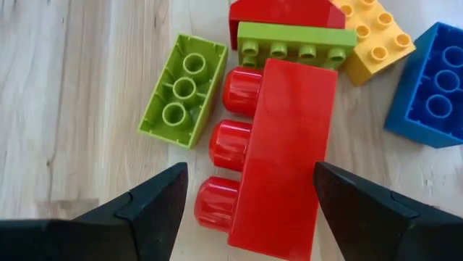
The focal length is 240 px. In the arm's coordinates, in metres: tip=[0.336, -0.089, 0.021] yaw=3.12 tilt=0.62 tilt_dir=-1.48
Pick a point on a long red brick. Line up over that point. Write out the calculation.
Long red brick: at (278, 159)
Where the gripper would land: (254, 174)
Gap right in the image ~ 0.012 m
Gap up in the image ~ 0.007 m
Image right, in the arm's axes = (cos(yaw), sin(yaw)) = (cos(3.12), sin(3.12)) = (-1.000, 0.022)
Image up, in the arm's axes = (-sin(yaw), cos(yaw)) = (-0.022, -1.000)
Move = gap right * image right + gap up * image up = 0.012 * (-1.000, 0.022) + 0.007 * (-0.022, -1.000) = (-0.012, -0.007) m
Target = tip + move = (0.336, -0.089) + (-0.012, -0.007) = (0.324, -0.096) m
Length of the move = sqrt((-0.012)**2 + (-0.007)**2) = 0.014 m
Lined up before the move (within 0.02 m)? 0.014 < 0.02, so yes
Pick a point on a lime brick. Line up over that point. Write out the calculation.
Lime brick: at (183, 91)
Where the gripper would land: (254, 174)
Gap right in the image ~ -0.041 m
Gap up in the image ~ 0.049 m
Image right, in the arm's axes = (cos(yaw), sin(yaw)) = (cos(3.12), sin(3.12)) = (-1.000, 0.022)
Image up, in the arm's axes = (-sin(yaw), cos(yaw)) = (-0.022, -1.000)
Move = gap right * image right + gap up * image up = -0.041 * (-1.000, 0.022) + 0.049 * (-0.022, -1.000) = (0.040, -0.050) m
Target = tip + move = (0.336, -0.089) + (0.040, -0.050) = (0.376, -0.139) m
Length of the move = sqrt(0.040**2 + (-0.050)**2) = 0.064 m
Lined up before the move (within 0.02 m)? 0.064 >= 0.02, so no
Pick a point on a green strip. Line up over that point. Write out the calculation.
Green strip: at (296, 44)
Where the gripper would land: (254, 174)
Gap right in the image ~ 0.025 m
Gap up in the image ~ 0.070 m
Image right, in the arm's axes = (cos(yaw), sin(yaw)) = (cos(3.12), sin(3.12)) = (-1.000, 0.022)
Image up, in the arm's axes = (-sin(yaw), cos(yaw)) = (-0.022, -1.000)
Move = gap right * image right + gap up * image up = 0.025 * (-1.000, 0.022) + 0.070 * (-0.022, -1.000) = (-0.027, -0.069) m
Target = tip + move = (0.336, -0.089) + (-0.027, -0.069) = (0.309, -0.158) m
Length of the move = sqrt((-0.027)**2 + (-0.069)**2) = 0.074 m
Lined up before the move (within 0.02 m)? 0.074 >= 0.02, so no
